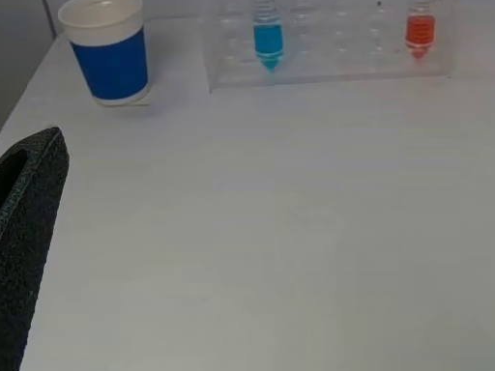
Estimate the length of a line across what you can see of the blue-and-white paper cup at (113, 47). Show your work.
Real size ≈ 6.3 cm
Opposite edges: (75, 51), (144, 45)
Size in the image = √((144 − 75)² + (51 − 45)²) = 69 px
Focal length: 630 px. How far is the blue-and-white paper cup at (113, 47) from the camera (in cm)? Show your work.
Distance from the camera = focal length × real size / size in the image = 630 × 6.3 / 69 = 57.5 cm
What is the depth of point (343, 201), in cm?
47.9
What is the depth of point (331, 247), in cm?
44.3
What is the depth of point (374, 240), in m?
0.445
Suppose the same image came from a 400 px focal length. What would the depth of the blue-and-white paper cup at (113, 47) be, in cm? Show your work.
Distance from the camera = focal length × real size / size in the image = 400 × 6.3 / 69 = 36.5 cm
